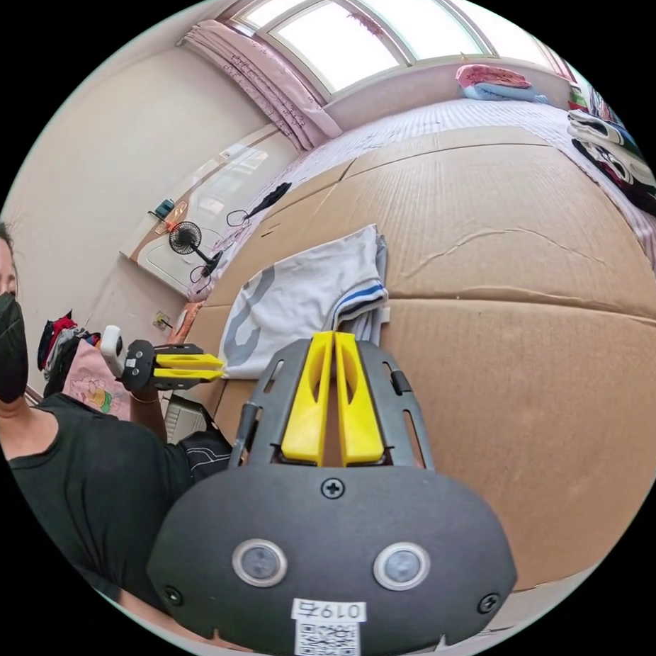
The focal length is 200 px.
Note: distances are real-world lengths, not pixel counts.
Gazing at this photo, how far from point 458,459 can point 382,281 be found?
0.858 feet

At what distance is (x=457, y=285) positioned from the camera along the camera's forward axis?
23.2 centimetres

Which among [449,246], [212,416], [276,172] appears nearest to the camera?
[449,246]

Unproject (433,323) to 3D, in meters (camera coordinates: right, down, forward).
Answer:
(0.133, -0.007, 0.229)

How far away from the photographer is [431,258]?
0.279 metres

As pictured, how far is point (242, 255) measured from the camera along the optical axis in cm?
95.8

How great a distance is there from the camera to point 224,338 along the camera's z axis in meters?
0.489

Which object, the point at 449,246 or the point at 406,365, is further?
the point at 449,246

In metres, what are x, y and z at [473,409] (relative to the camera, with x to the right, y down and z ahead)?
(0.147, 0.081, 0.158)

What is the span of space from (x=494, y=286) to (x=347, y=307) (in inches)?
7.87

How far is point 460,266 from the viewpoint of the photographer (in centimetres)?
24.3

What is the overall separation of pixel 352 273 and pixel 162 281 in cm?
188.6

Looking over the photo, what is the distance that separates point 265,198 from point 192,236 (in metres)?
0.864

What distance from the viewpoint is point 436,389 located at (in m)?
0.191

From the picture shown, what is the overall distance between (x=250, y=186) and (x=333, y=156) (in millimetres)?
1119

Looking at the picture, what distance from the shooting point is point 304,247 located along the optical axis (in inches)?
21.57

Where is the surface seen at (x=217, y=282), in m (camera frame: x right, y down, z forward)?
(-0.614, -0.257, 0.999)

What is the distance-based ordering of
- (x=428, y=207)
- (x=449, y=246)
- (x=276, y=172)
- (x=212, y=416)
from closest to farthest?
(x=449, y=246) → (x=428, y=207) → (x=212, y=416) → (x=276, y=172)

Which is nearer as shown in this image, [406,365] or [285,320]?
[406,365]

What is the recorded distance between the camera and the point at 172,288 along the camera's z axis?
1.517m

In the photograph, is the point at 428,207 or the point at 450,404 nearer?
the point at 450,404

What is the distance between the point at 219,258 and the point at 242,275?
0.671 meters

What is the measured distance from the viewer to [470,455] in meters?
0.138
